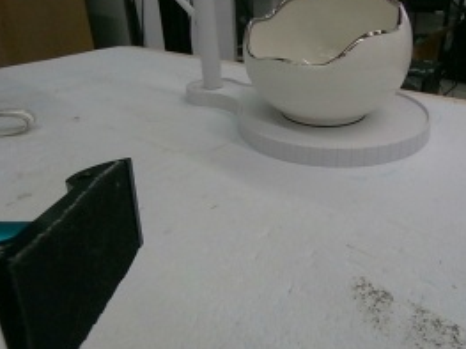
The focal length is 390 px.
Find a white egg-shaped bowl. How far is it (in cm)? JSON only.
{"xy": [319, 85], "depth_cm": 26.6}
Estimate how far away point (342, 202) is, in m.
0.235
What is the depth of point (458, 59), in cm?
222.3
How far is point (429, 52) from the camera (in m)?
2.378
